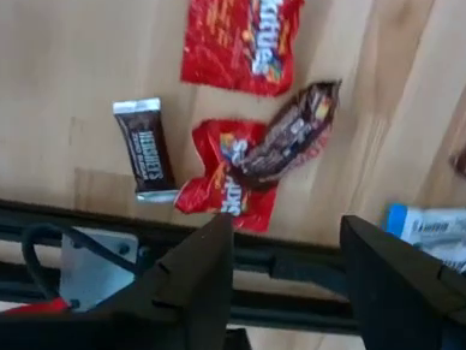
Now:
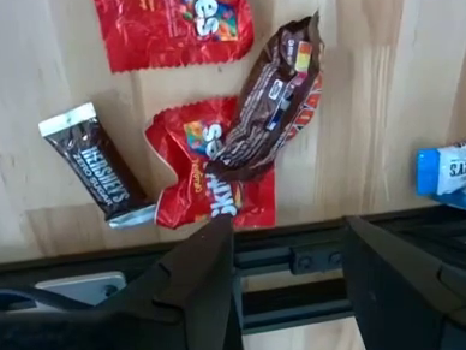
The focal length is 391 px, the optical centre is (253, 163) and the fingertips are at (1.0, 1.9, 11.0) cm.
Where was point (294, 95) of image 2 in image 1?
[310, 134]
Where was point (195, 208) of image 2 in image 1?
[209, 201]
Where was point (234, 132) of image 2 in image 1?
[257, 150]
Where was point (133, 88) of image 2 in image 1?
[192, 97]
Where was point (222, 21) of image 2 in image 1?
[272, 67]
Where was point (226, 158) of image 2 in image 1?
[246, 167]
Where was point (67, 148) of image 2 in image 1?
[130, 127]
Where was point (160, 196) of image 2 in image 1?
[185, 184]
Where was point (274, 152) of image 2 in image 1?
[283, 172]
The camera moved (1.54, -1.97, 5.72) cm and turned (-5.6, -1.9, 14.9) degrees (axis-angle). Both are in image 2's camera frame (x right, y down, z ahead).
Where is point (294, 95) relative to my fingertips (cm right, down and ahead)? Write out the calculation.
In image 1: (310, 134)
Lens distortion: small
Corrected for the turn = (310, 134) rotated by (5.6, 1.9, -14.9) degrees = (309, 80)
Parallax in x = 309 - 294 = 15 px
Pixels from centre = 309 - 253 = 56 px
Depth = (focal length * move right - pixels from centre * move ahead) / parallax = (391 * 1.54 - 56 * 5.72) / 15 = (602.14 - 320.32) / 15 = 281.82 / 15 = 18.8 cm
Right of the camera = (x - centre x) * depth / focal length = (294 - 253) * 18.8 / 391 = 2.0 cm
Down from the camera = (y - centre y) * depth / focal length = (95 - 163) * 18.8 / 391 = -3.3 cm
From the fingertips = (right, down, depth) - fingertips = (2.0, -3.3, 18.8) - (1.0, 1.9, 11.0) = (1.0, -5.2, 7.8) cm
Between the fingers? no
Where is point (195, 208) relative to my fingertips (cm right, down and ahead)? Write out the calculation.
In image 1: (209, 201)
Lens distortion: small
Corrected for the turn = (209, 201) rotated by (5.6, 1.9, -14.9) degrees = (228, 171)
Parallax in y = 171 - 208 = -37 px
Pixels from centre = 171 - 163 = 8 px
Depth = (focal length * move down - pixels from centre * move ahead) / parallax = (391 * (-1.97) - 8 * 5.72) / (-37) = (-770.27 - 45.76) / (-37) = -816.03 / (-37) = 22.1 cm
Right of the camera = (x - centre x) * depth / focal length = (195 - 253) * 22.1 / 391 = -3.3 cm
Down from the camera = (y - centre y) * depth / focal length = (208 - 163) * 22.1 / 391 = 2.5 cm
From the fingertips = (right, down, depth) - fingertips = (-3.3, 2.5, 22.1) - (1.0, 1.9, 11.0) = (-4.3, 0.6, 11.1) cm
Between the fingers? no
